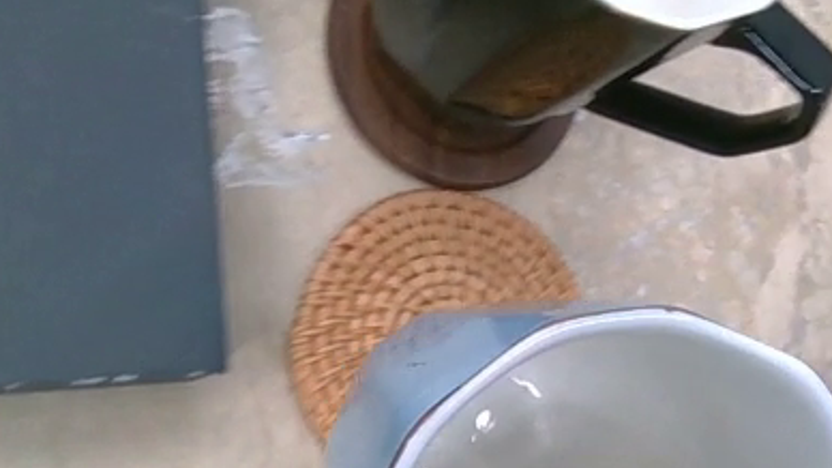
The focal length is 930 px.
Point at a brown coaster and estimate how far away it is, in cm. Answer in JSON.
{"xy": [436, 250], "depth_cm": 29.2}
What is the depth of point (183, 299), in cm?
22.4
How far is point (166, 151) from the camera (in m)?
0.226
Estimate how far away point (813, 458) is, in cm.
15.3
